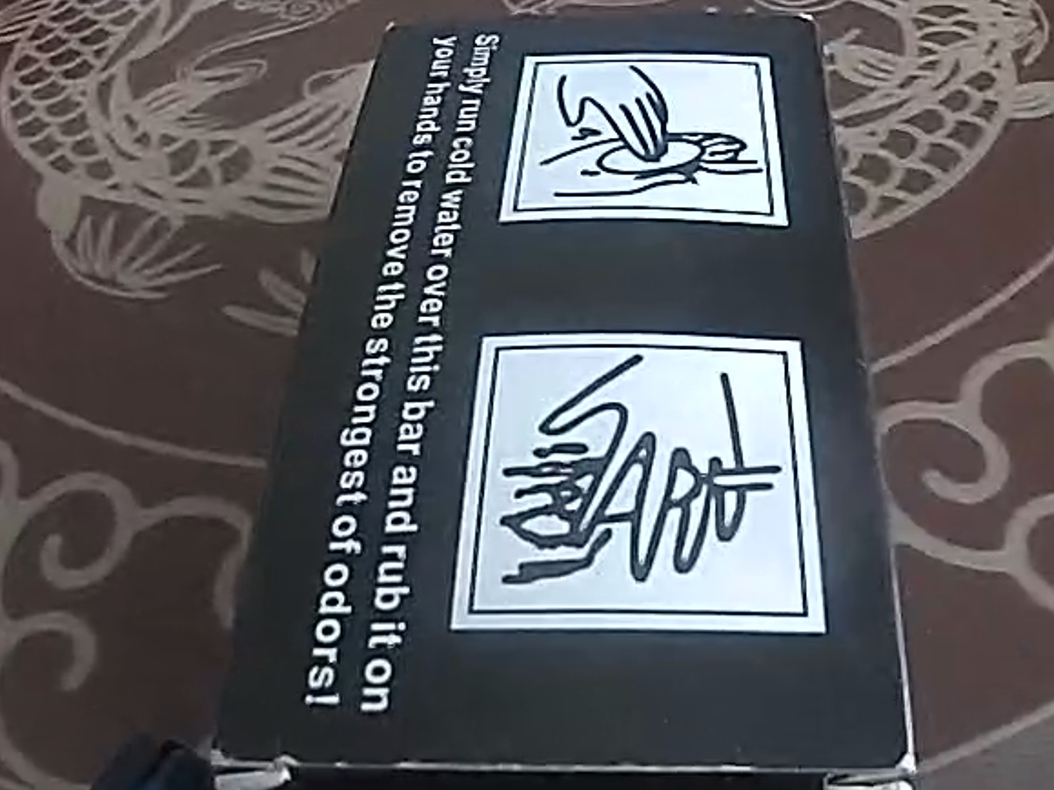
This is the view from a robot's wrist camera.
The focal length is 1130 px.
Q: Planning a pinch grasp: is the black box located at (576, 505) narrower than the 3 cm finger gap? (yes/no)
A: No.
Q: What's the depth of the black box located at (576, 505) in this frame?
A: Roughly 89 mm from the viewpoint.
